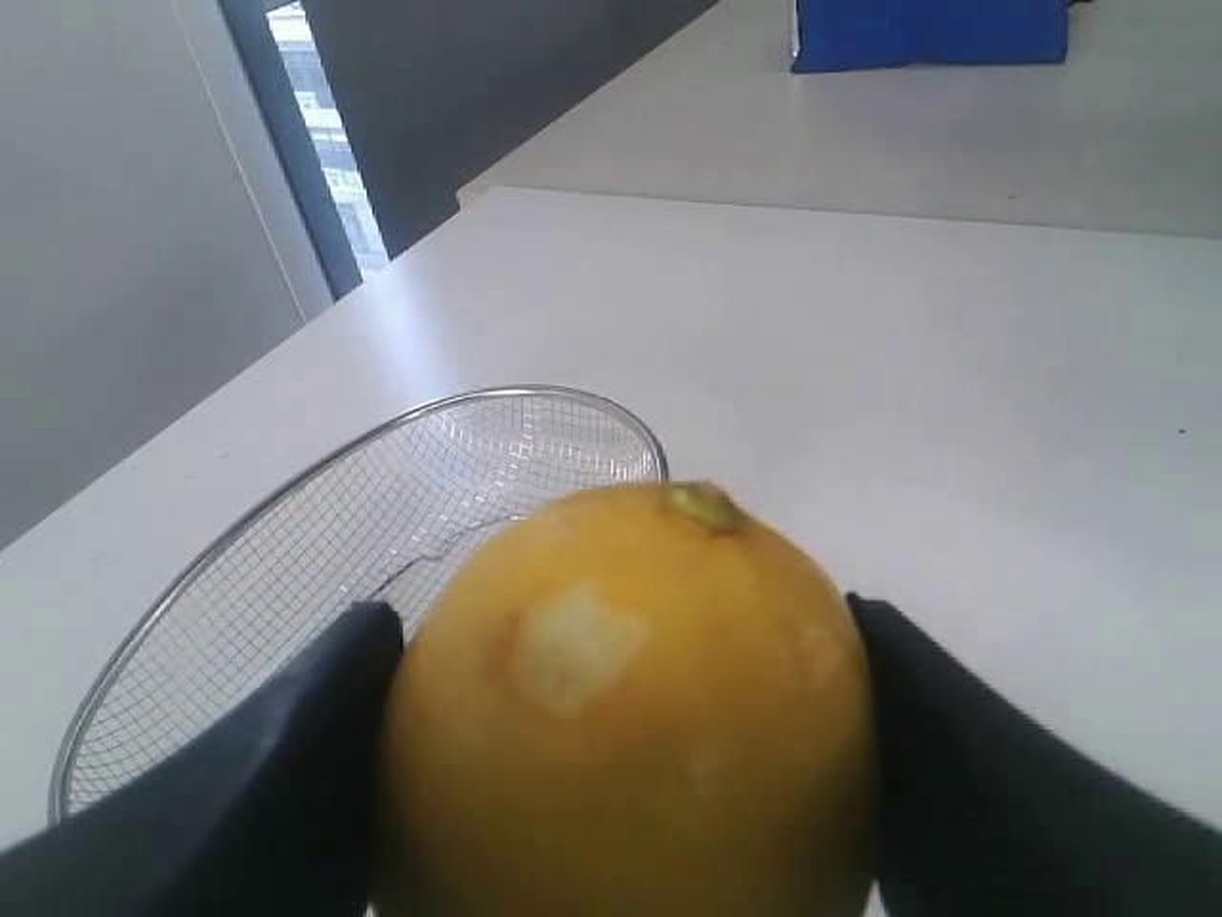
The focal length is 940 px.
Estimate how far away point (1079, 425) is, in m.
0.508
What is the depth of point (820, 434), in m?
0.540
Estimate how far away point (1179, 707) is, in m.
0.368
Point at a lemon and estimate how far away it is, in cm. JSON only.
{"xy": [631, 707], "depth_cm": 8.4}
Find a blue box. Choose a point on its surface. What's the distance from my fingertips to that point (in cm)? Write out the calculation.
Where the fingertips would meet: pixel (622, 667), depth ~ 12.0 cm
Blue box: pixel (927, 29), depth ~ 95.5 cm
Forward = object depth - fingertip depth = 95.5 - 12.0 = 83.5 cm
Right of the fingertips ~ 31.8 cm
Down from the fingertips ~ -42.1 cm
Distance = sqrt(forward**2 + right**2 + down**2) = sqrt(83.5**2 + 31.8**2 + (-42.1)**2) = 98.8 cm
